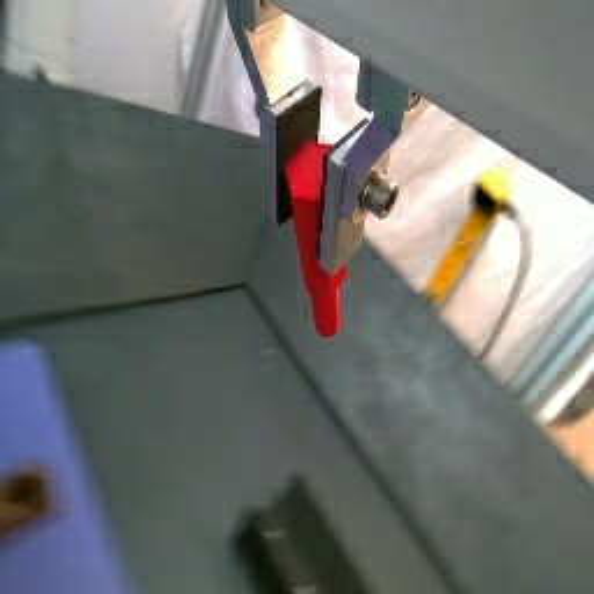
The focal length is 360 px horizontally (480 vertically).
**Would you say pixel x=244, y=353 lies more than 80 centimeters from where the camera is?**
no

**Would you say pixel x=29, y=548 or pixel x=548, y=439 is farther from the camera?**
That would be pixel x=548, y=439.

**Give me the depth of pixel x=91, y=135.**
It's roughly 45.6 centimeters from the lens.

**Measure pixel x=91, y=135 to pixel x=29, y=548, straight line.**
36.3 centimeters or so.

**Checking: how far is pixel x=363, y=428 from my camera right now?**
The depth is 53.9 centimeters.

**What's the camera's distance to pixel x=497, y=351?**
Somewhere near 59.5 centimeters.

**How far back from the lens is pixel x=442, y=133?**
The depth is 62.9 centimeters.

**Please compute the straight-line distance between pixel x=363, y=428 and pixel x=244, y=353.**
Around 19.5 centimeters.

